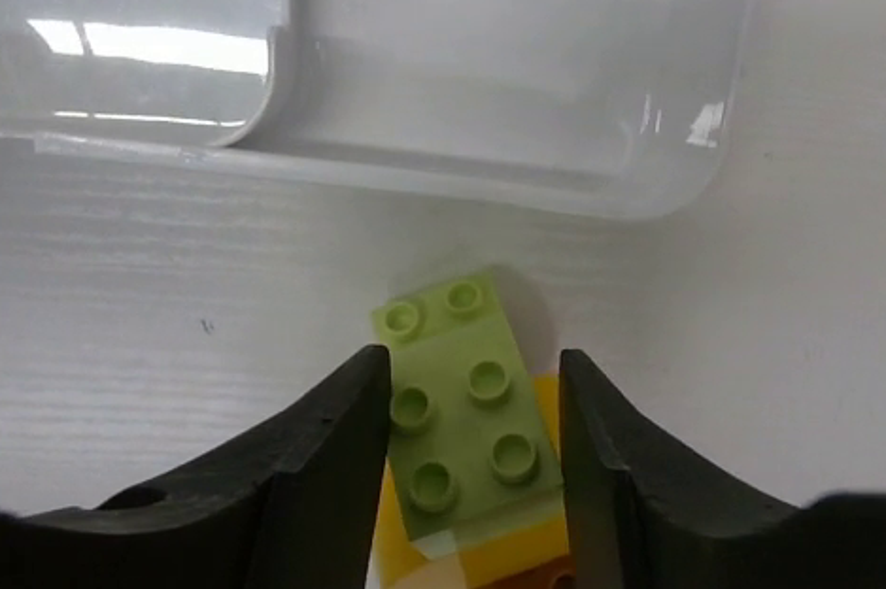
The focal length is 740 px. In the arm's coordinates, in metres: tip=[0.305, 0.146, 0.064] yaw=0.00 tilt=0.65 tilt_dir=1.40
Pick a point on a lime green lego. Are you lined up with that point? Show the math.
Lime green lego: at (475, 465)
Going straight down, the gripper lands at: (468, 347)
Offset right in the picture ~ -0.001 m
Offset up in the picture ~ -0.017 m
Picture right, in the arm's axes = (cos(yaw), sin(yaw)) = (cos(0.00), sin(0.00)) = (1.000, 0.000)
Picture up, in the arm's axes = (-sin(yaw), cos(yaw)) = (0.000, 1.000)
Move = offset right * picture right + offset up * picture up = -0.001 * (1.000, 0.000) + (-0.017) * (0.000, 1.000) = (-0.001, -0.017) m
New position = tip + move = (0.305, 0.146) + (-0.001, -0.017) = (0.304, 0.129) m
Distance to move = sqrt((-0.001)**2 + (-0.017)**2) = 0.017 m
Lined up (within 0.02 m)? 0.017 < 0.02, so yes
